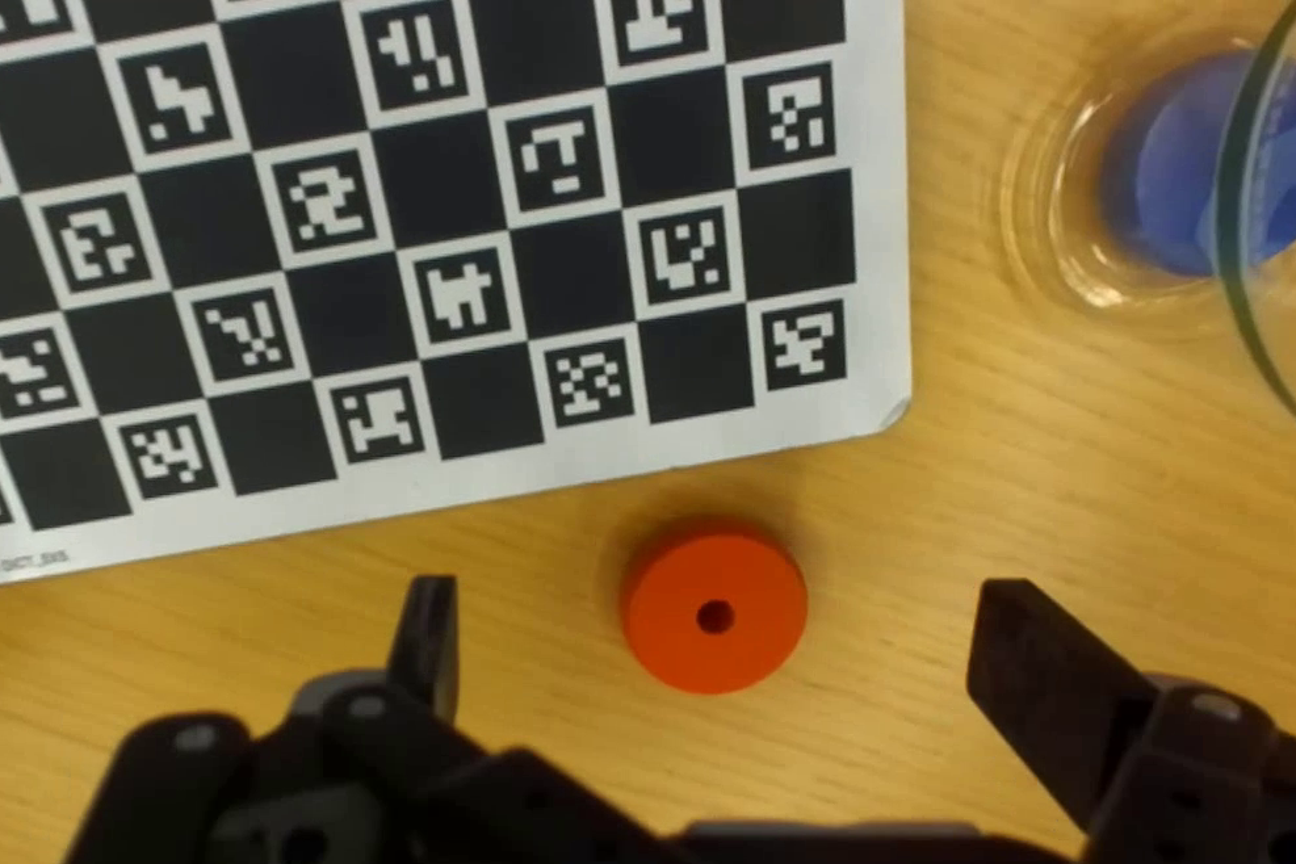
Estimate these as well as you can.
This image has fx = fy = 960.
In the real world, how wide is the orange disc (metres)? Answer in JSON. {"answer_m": 0.037}
